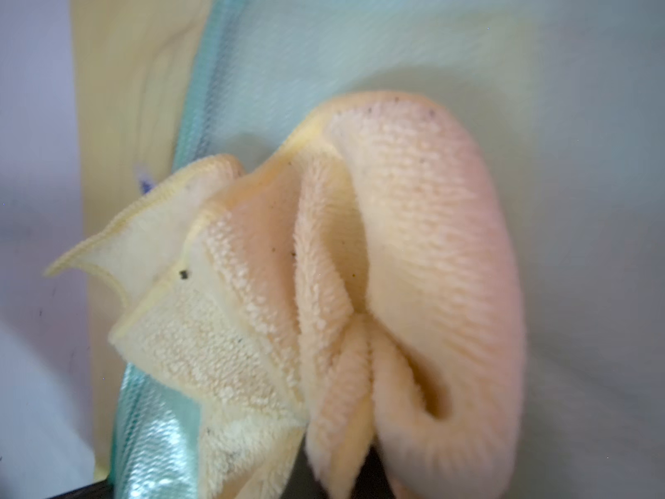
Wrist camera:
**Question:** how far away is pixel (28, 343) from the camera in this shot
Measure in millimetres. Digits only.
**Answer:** 239

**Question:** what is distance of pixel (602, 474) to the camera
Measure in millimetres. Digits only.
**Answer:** 64

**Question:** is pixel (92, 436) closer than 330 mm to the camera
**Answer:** Yep.

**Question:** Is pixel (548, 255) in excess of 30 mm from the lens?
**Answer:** Yep.

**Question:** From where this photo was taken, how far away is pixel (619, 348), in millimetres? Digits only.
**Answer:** 60

